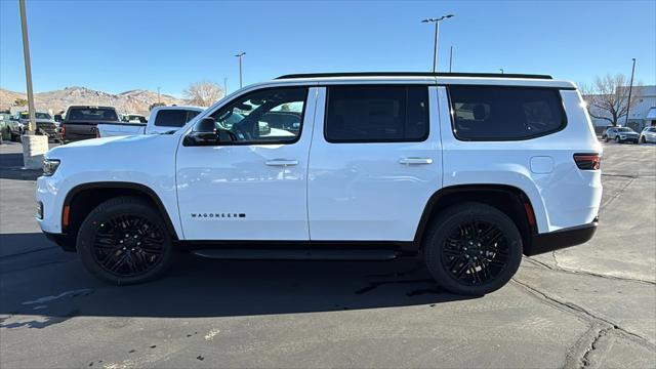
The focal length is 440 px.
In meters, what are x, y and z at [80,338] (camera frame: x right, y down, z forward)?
(-1.90, 1.18, 3.38)

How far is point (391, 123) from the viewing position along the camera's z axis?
417 centimetres

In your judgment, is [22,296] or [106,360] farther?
[22,296]

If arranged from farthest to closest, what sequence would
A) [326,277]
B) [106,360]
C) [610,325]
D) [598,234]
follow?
[598,234] > [326,277] > [610,325] > [106,360]

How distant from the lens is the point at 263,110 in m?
4.27

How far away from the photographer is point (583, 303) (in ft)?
13.7

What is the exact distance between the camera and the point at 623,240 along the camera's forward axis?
21.2 ft

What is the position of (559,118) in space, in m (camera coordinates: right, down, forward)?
(2.18, -0.62, 4.16)

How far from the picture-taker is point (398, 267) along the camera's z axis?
515 cm

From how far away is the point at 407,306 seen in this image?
4.03 m

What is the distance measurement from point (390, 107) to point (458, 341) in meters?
2.15

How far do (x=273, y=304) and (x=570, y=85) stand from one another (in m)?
3.50

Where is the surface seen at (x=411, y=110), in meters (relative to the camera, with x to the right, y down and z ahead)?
(0.79, -0.70, 4.18)

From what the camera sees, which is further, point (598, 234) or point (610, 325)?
point (598, 234)

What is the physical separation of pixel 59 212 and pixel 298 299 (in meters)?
2.44

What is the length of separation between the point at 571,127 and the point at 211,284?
12.6 feet

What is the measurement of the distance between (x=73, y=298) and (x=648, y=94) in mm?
92638

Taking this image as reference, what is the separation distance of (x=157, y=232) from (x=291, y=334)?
1.81m

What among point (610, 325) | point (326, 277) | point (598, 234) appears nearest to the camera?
point (610, 325)

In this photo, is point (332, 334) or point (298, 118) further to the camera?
point (298, 118)

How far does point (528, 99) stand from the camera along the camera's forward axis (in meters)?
4.23

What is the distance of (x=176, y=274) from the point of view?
4.82 m

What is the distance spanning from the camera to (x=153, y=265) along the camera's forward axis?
4.43 meters
